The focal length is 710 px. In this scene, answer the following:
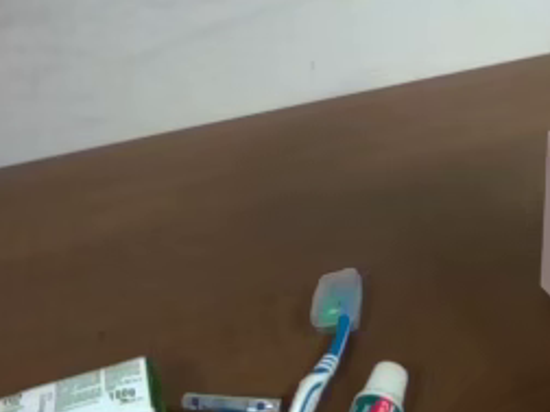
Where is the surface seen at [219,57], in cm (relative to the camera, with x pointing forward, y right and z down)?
(60.3, -4.4, -12.4)

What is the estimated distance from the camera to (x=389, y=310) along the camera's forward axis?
37.7 centimetres

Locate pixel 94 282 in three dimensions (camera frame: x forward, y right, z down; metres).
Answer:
(0.450, -0.107, 0.046)

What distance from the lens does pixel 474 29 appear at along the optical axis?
0.628 meters

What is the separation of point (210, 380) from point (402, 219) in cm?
16.7

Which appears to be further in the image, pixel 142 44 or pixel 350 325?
pixel 142 44

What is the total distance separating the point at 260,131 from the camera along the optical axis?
59.8 cm

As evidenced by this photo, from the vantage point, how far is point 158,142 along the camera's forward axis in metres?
0.612

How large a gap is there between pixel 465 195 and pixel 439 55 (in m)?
0.218

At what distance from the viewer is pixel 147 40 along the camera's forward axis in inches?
23.13

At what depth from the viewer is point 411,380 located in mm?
331

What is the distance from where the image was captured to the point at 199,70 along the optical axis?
60.6 centimetres

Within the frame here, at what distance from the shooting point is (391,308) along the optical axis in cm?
37.9

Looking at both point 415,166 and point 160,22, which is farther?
point 160,22

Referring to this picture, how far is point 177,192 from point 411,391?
26.2 centimetres

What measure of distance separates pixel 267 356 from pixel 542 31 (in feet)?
1.465

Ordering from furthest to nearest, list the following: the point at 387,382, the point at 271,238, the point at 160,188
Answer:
the point at 160,188, the point at 271,238, the point at 387,382

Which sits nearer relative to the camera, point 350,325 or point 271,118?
point 350,325

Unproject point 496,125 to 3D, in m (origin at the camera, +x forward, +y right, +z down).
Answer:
(0.542, 0.175, -0.064)

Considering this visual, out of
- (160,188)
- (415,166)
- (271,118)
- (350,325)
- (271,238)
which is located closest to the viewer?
(350,325)

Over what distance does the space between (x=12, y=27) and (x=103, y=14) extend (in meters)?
0.067

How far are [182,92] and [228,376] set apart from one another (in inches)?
12.49

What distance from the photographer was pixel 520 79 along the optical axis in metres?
0.610
